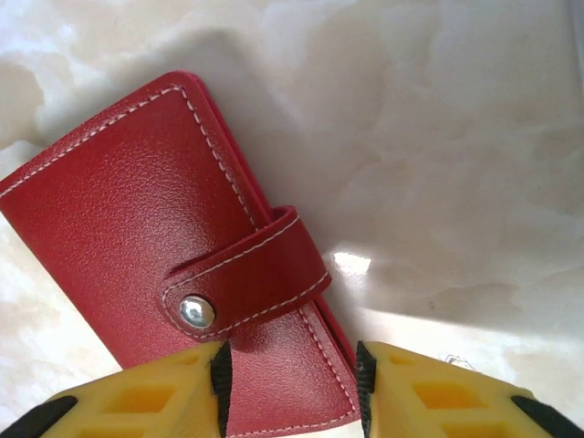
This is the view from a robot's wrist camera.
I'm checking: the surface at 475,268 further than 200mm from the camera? No.
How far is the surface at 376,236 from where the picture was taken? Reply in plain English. From the viewpoint of this photo, the surface at 376,236 is 96mm away.
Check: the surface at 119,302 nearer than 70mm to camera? No.
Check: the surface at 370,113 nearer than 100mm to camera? Yes.
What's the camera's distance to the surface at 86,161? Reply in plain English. Seen from the camera, the surface at 86,161 lies at a depth of 88mm.
